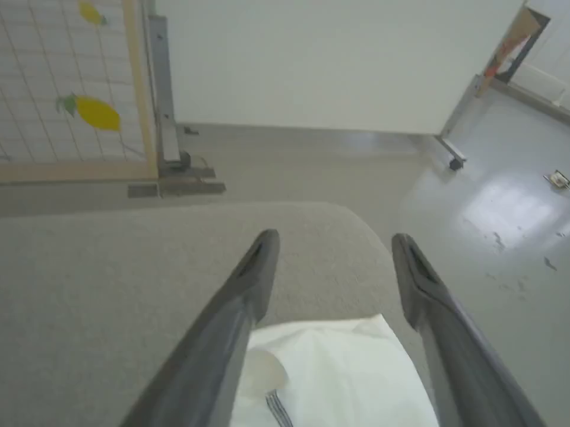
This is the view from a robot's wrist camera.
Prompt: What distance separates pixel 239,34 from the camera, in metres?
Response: 0.799 metres.

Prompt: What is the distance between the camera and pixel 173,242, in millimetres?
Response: 324 millimetres.

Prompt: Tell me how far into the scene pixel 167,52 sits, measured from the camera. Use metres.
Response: 0.778 metres.

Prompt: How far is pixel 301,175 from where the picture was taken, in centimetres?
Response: 100.7 centimetres.

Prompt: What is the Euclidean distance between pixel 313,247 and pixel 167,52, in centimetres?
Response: 70.3 centimetres.

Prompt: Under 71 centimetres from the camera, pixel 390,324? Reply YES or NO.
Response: YES.

